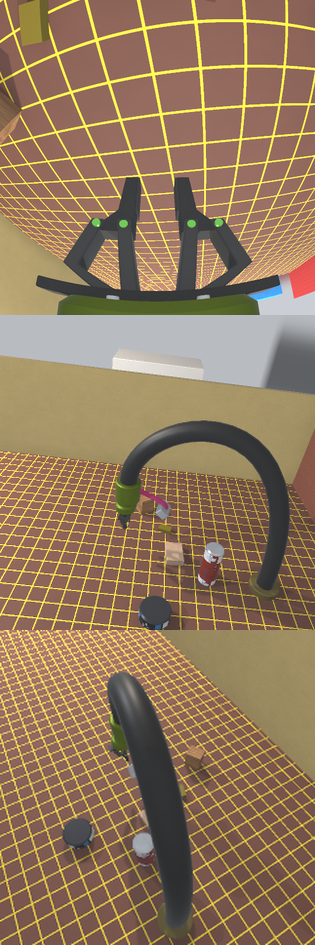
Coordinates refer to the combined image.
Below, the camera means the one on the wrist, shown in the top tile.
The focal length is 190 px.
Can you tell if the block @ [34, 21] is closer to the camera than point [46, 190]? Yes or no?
Yes
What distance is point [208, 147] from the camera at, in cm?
23.0 centimetres from the camera.
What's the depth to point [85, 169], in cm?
Estimated at 26.7 centimetres.
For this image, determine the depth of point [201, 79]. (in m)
0.174 metres.
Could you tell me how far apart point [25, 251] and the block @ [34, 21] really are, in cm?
Somewhere around 65.2 centimetres.
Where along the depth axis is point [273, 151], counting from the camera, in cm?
Close to 22.7 centimetres.
